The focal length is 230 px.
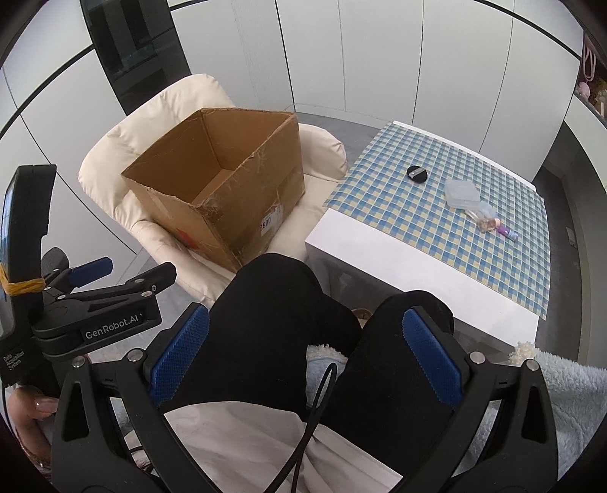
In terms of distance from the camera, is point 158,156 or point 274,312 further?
point 158,156

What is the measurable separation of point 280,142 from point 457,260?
399 millimetres

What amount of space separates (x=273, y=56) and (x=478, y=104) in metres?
1.264

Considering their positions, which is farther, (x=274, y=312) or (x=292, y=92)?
(x=292, y=92)

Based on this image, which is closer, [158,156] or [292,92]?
[158,156]

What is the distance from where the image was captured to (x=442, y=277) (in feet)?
1.225

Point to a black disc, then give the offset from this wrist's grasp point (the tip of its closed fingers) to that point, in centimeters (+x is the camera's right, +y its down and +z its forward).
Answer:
(416, 173), offset (26.5, -19.2, 36.5)

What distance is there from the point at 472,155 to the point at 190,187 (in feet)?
2.714

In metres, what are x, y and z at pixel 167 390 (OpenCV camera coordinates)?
(-0.050, 0.055, 0.062)

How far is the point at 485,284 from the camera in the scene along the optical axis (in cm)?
34.8

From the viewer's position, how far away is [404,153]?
0.561 metres

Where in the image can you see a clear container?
[461, 193]

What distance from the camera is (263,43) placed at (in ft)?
3.409

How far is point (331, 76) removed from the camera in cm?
123.0

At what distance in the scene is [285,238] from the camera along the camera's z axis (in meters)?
0.516

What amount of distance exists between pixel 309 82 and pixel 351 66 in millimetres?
353

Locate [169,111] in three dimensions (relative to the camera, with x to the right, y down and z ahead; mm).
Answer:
(-387, -371, 520)

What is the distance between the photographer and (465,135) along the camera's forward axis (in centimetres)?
104.1

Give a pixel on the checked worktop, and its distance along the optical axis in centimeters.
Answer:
(379, 212), 46.5 centimeters

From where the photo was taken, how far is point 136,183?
0.344 meters
